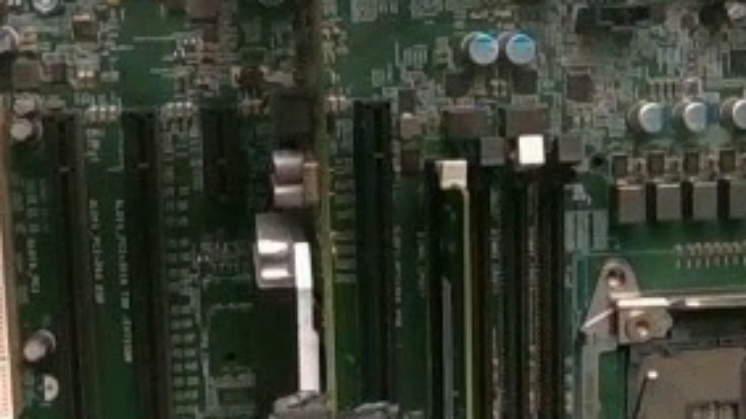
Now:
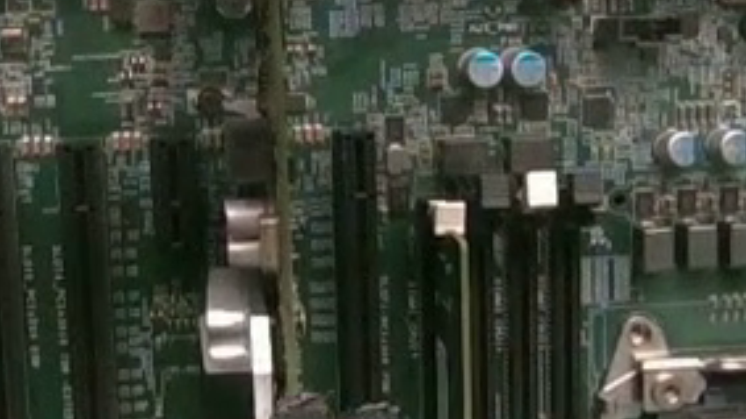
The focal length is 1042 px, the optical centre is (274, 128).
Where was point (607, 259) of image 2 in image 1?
[588, 213]
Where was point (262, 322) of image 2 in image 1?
[303, 249]
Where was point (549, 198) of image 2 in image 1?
[537, 158]
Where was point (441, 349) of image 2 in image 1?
[446, 287]
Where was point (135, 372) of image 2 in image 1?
[185, 309]
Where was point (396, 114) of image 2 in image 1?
[408, 88]
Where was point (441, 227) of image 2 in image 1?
[446, 182]
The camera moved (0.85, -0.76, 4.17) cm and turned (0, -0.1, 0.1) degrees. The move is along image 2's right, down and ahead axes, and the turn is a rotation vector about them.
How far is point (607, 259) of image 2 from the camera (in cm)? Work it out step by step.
In image 1: (588, 213)
Lens distortion: small
With the camera's turn undone = (588, 213) rotated by (0, 0.1, -0.1) degrees = (590, 212)
Parallax in y = 212 - 259 = -47 px
Pixels from centre = 212 - 128 = 84 px
Depth = (focal length × move down - pixels from centre × move ahead) / parallax = (1042 × (-0.76) - 84 × 4.17) / (-47) = (-791.92 - 350.28) / (-47) = -1142.2 / (-47) = 24.3 cm
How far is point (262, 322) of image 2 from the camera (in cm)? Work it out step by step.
In image 1: (303, 249)
Lens distortion: small
With the camera's turn undone = (303, 249) rotated by (0, 0.1, -0.1) degrees = (305, 249)
Parallax in y = 249 - 322 = -73 px
Pixels from centre = 249 - 128 = 121 px
Depth = (focal length × move down - pixels from centre × move ahead) / parallax = (1042 × (-0.76) - 121 × 4.17) / (-73) = (-791.92 - 504.57) / (-73) = -1296.49 / (-73) = 17.8 cm
